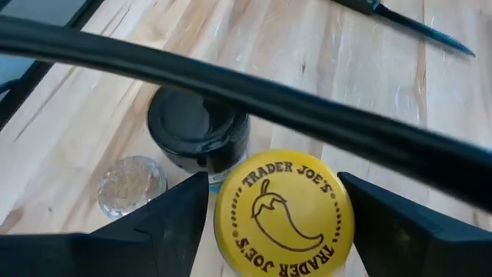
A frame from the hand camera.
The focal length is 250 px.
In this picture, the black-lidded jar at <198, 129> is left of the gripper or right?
Looks like left.
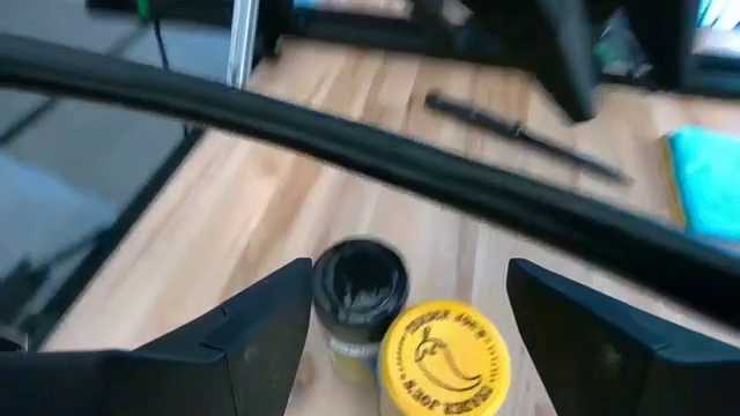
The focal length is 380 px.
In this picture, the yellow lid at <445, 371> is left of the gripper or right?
Looks like right.
